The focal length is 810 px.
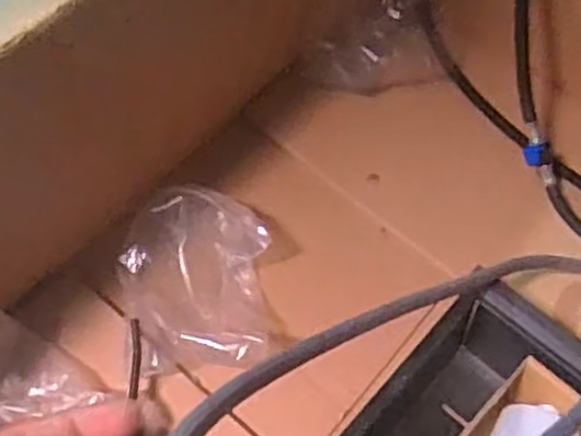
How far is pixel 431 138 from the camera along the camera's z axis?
68.2cm

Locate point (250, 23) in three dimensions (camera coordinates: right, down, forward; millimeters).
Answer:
(-33, -160, 664)

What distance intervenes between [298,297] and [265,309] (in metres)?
0.03

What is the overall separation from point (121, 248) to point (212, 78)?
163 mm

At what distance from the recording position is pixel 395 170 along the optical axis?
2.203 feet

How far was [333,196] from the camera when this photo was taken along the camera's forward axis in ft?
2.16

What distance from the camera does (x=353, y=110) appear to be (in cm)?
68.7

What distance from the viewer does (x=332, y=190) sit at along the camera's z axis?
0.66m

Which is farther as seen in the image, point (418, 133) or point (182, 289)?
point (418, 133)

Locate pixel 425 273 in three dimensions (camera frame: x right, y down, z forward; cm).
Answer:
(10.6, 4.3, 62.8)

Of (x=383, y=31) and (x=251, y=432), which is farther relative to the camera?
(x=383, y=31)

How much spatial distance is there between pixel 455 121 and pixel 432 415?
0.26m

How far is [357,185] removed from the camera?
66.5 centimetres

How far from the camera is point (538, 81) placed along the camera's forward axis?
28.25 inches

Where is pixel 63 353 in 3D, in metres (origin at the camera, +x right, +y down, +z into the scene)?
(-0.156, 0.093, 0.555)

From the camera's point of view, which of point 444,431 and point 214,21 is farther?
point 214,21

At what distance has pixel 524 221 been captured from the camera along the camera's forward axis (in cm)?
64.6

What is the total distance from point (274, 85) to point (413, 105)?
0.12m

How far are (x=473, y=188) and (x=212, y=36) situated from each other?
24.7 centimetres

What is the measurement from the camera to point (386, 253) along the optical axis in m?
0.64

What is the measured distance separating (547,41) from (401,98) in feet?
0.45
